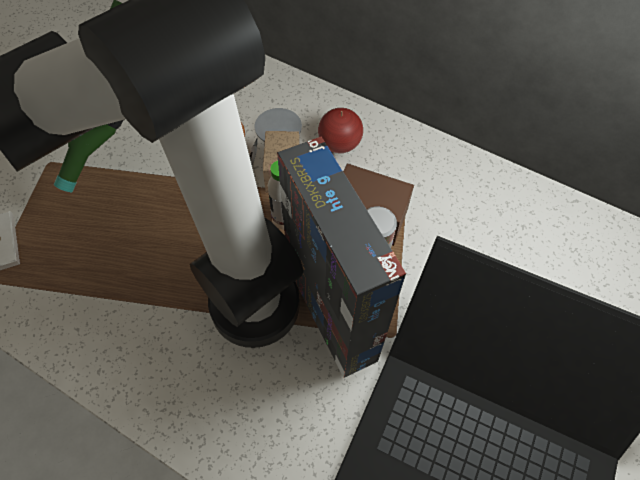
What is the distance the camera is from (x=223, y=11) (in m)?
0.434

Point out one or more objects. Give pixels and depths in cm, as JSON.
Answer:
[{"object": "coaster", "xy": [277, 122], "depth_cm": 104.4}]

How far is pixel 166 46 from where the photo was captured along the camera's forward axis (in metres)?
0.415

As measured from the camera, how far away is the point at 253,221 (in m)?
0.625

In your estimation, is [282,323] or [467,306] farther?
[282,323]

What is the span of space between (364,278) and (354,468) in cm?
31.4

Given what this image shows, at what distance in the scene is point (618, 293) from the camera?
873mm

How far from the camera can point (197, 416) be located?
0.771m

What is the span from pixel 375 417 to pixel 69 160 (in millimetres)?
610

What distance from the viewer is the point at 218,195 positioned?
0.561 meters

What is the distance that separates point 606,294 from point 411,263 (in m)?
0.311

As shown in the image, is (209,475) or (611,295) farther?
(611,295)

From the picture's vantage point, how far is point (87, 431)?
1.339m

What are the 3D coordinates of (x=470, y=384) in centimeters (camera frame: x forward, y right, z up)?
(77.4, 21.3, -20.4)

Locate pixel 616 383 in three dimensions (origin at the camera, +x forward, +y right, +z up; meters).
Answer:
(0.695, 0.376, -0.182)

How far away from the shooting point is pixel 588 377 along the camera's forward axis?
705 millimetres

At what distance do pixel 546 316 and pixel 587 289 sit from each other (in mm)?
231

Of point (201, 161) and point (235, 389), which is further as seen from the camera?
point (235, 389)
